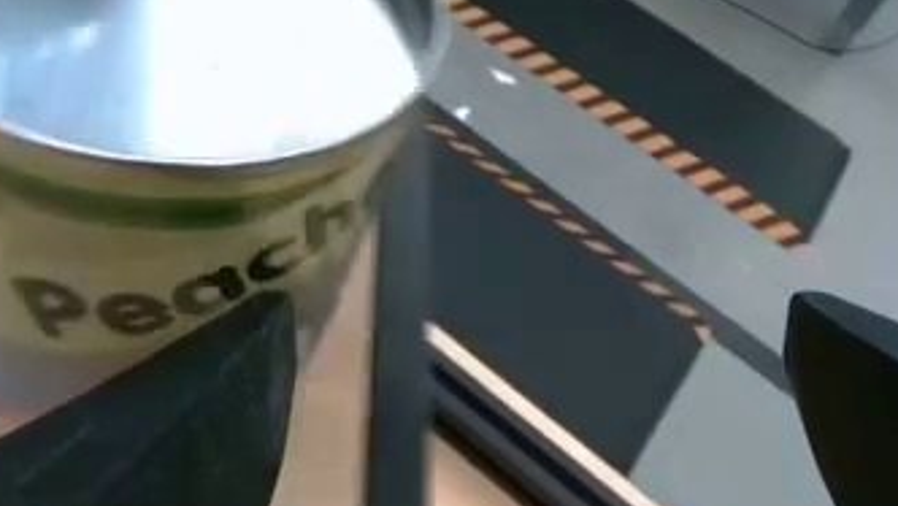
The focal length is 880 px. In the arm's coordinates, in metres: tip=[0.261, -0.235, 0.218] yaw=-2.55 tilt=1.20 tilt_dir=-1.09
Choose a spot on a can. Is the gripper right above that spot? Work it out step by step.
Can: at (144, 28)
Spot straight below the gripper: (453, 497)
Offset right in the picture: about -0.058 m
Offset up in the picture: about 0.027 m
Picture right, in the arm's axes = (cos(yaw), sin(yaw)) = (cos(-2.55), sin(-2.55)) = (-0.830, -0.558)
Picture up, in the arm's axes = (-sin(yaw), cos(yaw)) = (0.558, -0.830)
Move = offset right * picture right + offset up * picture up = -0.058 * (-0.830, -0.558) + 0.027 * (0.558, -0.830) = (0.063, 0.010) m
Target = tip + move = (0.261, -0.235) + (0.063, 0.010) = (0.324, -0.225) m
Distance to move = sqrt(0.063^2 + 0.010^2) = 0.064 m
Lined up (within 0.02 m)? 0.064 >= 0.02, so no
